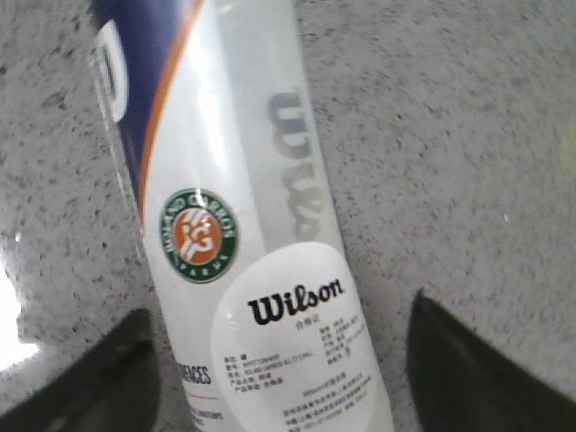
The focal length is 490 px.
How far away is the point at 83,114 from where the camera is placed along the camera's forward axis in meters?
0.20

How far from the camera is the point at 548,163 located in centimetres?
29.7

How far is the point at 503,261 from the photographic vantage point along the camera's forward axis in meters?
0.28

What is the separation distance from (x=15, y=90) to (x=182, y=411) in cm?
14.6

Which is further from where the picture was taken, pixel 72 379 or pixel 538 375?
pixel 538 375

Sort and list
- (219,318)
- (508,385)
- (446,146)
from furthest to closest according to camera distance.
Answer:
(446,146) > (219,318) > (508,385)

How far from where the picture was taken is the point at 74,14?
19.4 cm

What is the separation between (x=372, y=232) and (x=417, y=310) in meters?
0.14

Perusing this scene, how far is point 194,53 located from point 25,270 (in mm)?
116

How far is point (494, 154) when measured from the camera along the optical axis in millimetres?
280

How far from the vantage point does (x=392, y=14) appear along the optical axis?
25.3 cm

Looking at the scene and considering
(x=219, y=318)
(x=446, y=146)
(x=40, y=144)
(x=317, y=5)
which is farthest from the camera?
(x=446, y=146)

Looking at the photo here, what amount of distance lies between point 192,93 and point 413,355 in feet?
0.28

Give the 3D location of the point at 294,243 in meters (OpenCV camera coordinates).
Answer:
(0.002, 0.007, 0.135)

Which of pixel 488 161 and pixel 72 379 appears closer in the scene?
pixel 72 379

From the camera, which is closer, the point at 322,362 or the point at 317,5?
the point at 322,362

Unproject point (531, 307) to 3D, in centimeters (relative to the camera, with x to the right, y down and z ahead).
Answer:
(13.9, 5.2, 29.0)

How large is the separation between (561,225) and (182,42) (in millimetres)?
261

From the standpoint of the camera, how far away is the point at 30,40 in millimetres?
188

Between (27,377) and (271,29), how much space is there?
0.16 meters

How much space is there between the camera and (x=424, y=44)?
261 millimetres

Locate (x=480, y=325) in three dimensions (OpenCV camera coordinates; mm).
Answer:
(105, 59, 275)

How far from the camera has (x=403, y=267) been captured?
0.840 feet
